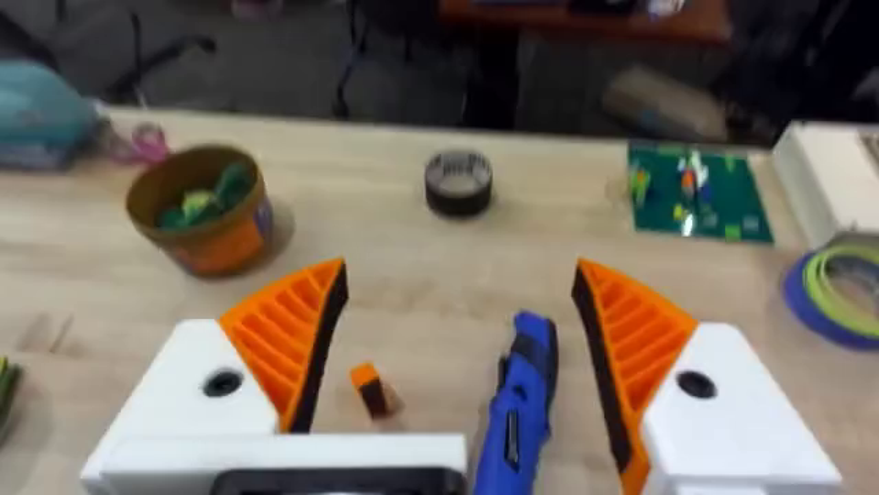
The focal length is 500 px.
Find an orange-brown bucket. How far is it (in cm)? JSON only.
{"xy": [214, 248], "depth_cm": 52.9}
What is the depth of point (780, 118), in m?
2.07
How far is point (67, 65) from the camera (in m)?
2.37
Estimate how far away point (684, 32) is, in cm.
115.5
